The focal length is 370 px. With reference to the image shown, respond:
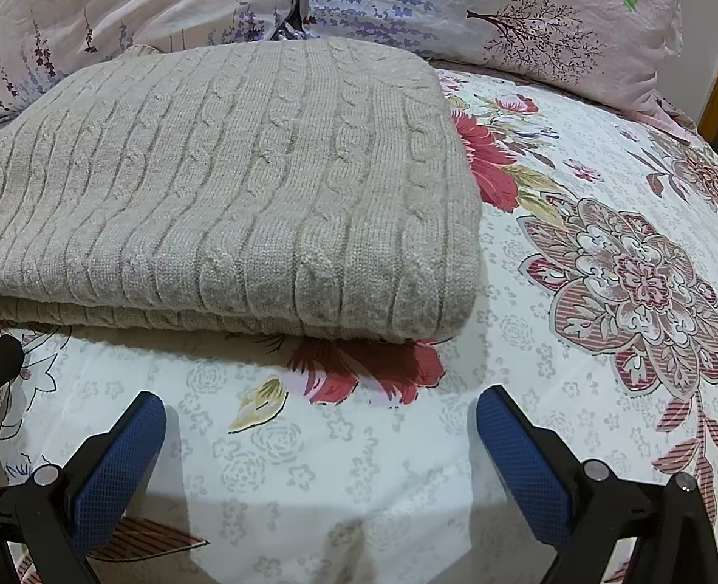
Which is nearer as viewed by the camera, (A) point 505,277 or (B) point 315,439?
(B) point 315,439

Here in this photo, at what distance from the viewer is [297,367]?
0.394 feet

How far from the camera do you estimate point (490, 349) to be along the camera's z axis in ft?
0.416

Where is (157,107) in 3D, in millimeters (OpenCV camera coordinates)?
(-86, -81, 132)

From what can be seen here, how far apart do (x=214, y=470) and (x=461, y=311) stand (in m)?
0.084

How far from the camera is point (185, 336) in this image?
124 mm

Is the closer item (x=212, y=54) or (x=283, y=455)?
(x=283, y=455)

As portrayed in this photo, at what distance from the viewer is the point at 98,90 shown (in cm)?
14.0

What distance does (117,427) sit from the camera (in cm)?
7.8

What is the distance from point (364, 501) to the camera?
0.095 m

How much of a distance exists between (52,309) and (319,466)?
11.9cm

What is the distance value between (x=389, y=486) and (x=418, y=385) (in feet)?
0.113

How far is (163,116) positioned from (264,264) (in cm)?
9.4

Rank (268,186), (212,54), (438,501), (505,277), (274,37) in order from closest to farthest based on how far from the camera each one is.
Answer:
(438,501), (268,186), (505,277), (212,54), (274,37)

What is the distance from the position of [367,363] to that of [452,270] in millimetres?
44

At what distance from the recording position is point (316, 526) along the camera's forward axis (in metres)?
0.089

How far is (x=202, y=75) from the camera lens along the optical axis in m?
0.149

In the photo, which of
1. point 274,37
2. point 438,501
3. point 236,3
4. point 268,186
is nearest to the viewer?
point 438,501

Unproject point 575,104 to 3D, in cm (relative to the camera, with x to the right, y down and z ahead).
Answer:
(22.0, -18.1, 29.3)

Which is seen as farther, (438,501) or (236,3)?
(236,3)

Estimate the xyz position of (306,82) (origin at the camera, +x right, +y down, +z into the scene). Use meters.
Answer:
(-0.022, -0.096, 0.152)

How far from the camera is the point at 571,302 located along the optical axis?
0.143 meters

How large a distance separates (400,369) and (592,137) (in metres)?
0.276
